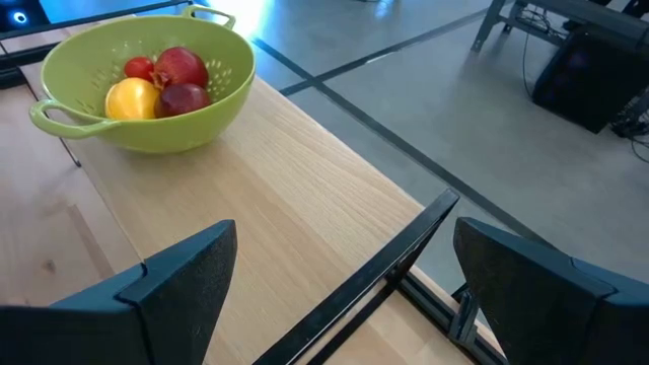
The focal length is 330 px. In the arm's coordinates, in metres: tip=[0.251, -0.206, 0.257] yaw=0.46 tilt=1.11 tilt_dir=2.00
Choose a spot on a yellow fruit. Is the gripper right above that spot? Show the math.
Yellow fruit: at (132, 96)
Where the gripper would land: (330, 330)
Gap right in the picture ≈ -0.159 m
Gap up in the picture ≈ 0.167 m
Picture right, in the arm's axes = (cos(yaw), sin(yaw)) = (cos(0.46), sin(0.46)) = (0.896, 0.444)
Picture up, in the arm's axes = (-sin(yaw), cos(yaw)) = (-0.444, 0.896)
Move = gap right × picture right + gap up × picture up = -0.159 × (0.896, 0.444) + 0.167 × (-0.444, 0.896) = (-0.217, 0.079) m
New position = tip + move = (0.251, -0.206) + (-0.217, 0.079) = (0.034, -0.127) m
Distance to move = √((-0.217)² + 0.079²) = 0.231 m
Lined up (within 0.02 m)? 0.231 ≥ 0.02, so no
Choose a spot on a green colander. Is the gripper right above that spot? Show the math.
Green colander: at (84, 62)
Where the gripper would land: (330, 330)
Gap right in the picture ≈ -0.202 m
Gap up in the picture ≈ 0.191 m
Picture right, in the arm's axes = (cos(yaw), sin(yaw)) = (cos(0.46), sin(0.46)) = (0.896, 0.444)
Picture up, in the arm's axes = (-sin(yaw), cos(yaw)) = (-0.444, 0.896)
Move = gap right × picture right + gap up × picture up = -0.202 × (0.896, 0.444) + 0.191 × (-0.444, 0.896) = (-0.266, 0.081) m
New position = tip + move = (0.251, -0.206) + (-0.266, 0.081) = (-0.015, -0.125) m
Distance to move = √((-0.266)² + 0.081²) = 0.278 m
Lined up (within 0.02 m)? 0.278 ≥ 0.02, so no
